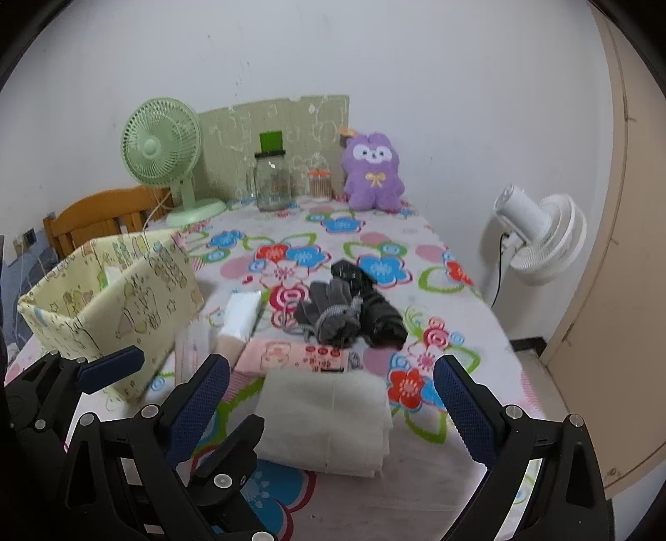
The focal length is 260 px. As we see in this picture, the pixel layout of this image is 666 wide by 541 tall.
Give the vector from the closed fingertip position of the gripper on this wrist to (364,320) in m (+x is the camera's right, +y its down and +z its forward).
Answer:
(0.028, -0.006, 0.089)

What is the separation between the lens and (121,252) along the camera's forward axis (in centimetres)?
24.1

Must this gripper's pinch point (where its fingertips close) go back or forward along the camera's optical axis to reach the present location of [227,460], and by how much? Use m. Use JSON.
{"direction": "back", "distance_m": 0.052}

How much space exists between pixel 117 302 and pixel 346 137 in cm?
61.3

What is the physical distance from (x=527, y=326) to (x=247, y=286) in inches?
48.45

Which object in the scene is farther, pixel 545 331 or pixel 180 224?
pixel 545 331

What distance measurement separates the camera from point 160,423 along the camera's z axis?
2.41 inches

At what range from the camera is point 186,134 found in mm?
402

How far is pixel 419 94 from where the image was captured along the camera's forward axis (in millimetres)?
504

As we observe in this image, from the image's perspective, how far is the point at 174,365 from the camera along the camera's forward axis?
20.3cm

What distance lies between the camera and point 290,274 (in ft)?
1.09

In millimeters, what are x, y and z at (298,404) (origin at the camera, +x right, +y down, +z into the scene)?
(-21, 77, 152)

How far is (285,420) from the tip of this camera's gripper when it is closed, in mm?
59

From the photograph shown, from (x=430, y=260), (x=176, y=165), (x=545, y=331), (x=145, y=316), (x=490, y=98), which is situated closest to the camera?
(x=145, y=316)

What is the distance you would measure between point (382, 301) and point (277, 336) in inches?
4.19

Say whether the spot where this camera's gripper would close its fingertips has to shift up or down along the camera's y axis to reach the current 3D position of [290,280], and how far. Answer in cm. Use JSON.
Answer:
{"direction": "up", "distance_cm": 4.2}

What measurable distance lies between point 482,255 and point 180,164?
90.9 cm

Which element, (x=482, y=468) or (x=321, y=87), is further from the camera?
(x=321, y=87)

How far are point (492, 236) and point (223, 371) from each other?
0.87 m

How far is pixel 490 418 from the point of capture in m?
0.06

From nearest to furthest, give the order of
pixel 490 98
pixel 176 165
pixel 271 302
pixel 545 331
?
pixel 271 302
pixel 176 165
pixel 490 98
pixel 545 331

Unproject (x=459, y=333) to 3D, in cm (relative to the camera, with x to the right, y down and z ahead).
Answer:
(13.0, 4.9, 23.2)

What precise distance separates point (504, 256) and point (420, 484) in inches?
25.89

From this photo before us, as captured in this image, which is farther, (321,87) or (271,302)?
(321,87)

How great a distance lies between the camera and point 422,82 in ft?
1.58

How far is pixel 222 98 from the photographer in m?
0.52

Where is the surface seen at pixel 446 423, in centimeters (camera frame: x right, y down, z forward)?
(8.5, 10.2, 15.5)
